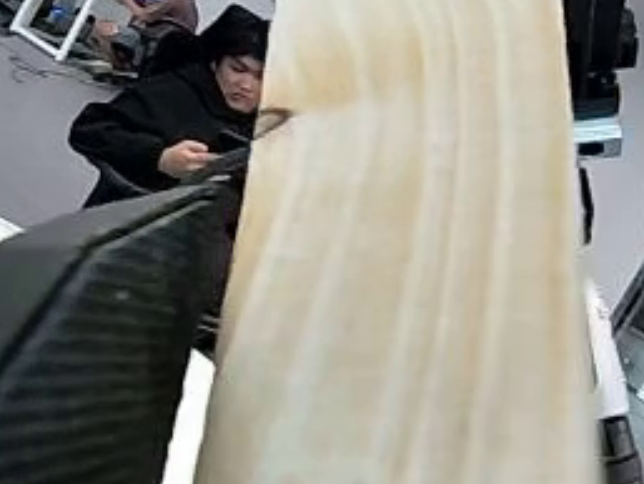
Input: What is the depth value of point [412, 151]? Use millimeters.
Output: 88 mm
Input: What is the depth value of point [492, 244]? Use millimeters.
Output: 81 mm
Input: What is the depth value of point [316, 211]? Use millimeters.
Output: 87 mm
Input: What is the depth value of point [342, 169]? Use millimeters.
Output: 89 mm
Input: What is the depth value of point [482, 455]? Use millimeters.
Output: 73 mm
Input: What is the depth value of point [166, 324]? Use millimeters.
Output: 89 mm
